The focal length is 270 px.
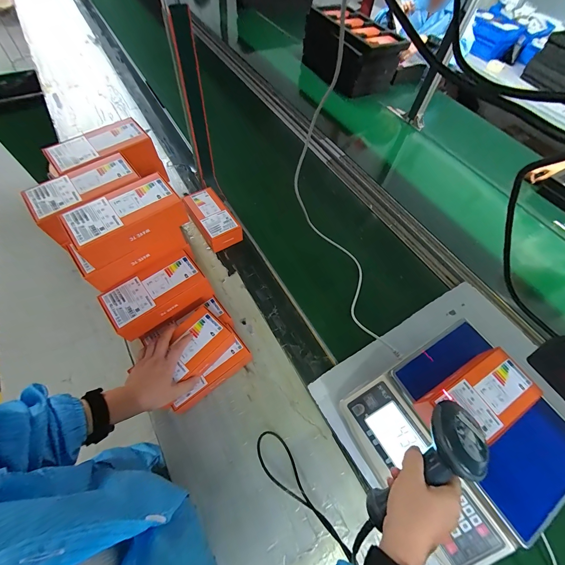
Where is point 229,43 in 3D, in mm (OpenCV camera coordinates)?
(-414, -1878, 2149)

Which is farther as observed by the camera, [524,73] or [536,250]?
[524,73]

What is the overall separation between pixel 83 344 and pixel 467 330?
1721mm

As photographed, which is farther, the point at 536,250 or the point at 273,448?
the point at 536,250

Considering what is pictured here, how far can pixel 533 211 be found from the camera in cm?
104.9

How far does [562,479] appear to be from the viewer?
1.459 feet

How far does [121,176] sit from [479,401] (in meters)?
0.727

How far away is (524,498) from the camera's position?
0.434 meters

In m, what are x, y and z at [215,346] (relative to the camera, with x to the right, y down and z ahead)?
(-0.131, 0.124, 0.533)

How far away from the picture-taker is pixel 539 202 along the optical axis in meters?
1.038

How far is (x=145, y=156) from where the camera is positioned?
58.2 centimetres

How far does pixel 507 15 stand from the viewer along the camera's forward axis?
5.922 feet

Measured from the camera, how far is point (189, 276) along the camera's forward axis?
541 millimetres

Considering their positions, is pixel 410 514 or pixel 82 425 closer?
pixel 410 514

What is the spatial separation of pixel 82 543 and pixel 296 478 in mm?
415

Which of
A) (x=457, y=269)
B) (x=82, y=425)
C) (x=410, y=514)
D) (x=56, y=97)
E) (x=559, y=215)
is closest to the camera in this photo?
(x=410, y=514)

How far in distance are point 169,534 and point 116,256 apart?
1.323 ft

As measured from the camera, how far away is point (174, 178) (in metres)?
0.936

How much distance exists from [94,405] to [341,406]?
42.7 cm

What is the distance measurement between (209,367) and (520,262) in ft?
5.476

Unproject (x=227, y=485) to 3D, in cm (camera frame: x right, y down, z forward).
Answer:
(-10.3, 37.7, 50.7)

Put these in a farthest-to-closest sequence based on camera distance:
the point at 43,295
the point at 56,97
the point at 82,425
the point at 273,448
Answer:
the point at 43,295, the point at 56,97, the point at 273,448, the point at 82,425

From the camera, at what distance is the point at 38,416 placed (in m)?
0.344
